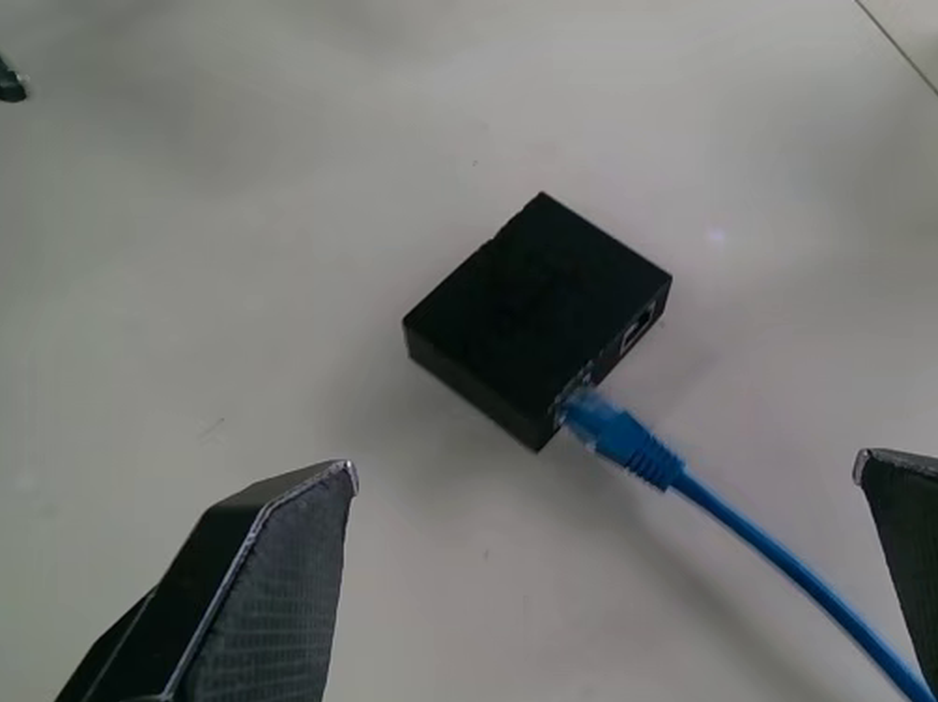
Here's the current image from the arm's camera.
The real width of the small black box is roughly 0.059 metres.
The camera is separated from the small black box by 0.192 metres.
